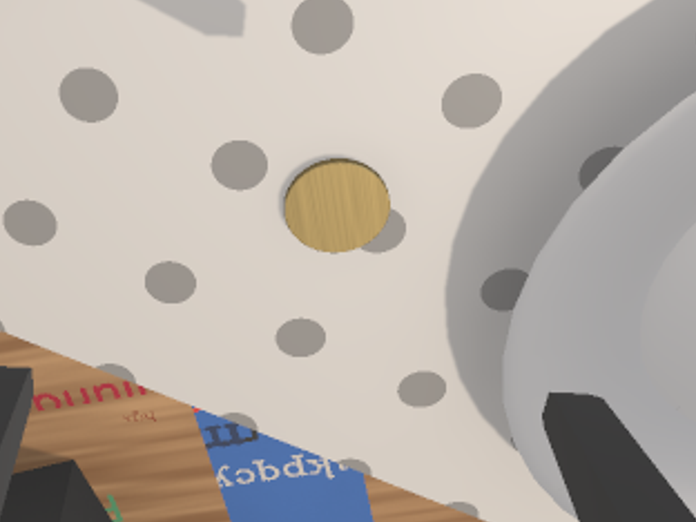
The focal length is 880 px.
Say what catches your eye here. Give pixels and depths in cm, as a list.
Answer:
- coin (337,206): 18.3 cm

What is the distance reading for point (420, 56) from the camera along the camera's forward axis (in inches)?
6.63

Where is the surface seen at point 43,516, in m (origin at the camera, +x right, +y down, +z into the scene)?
(-0.073, 0.062, 0.207)

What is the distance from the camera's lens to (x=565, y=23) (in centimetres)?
16.8

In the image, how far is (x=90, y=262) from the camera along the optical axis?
0.19m

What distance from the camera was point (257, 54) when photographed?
6.48 inches

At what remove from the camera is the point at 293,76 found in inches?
6.61

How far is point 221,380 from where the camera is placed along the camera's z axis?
209mm

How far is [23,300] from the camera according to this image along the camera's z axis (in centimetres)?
19.1

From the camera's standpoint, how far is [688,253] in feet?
0.64
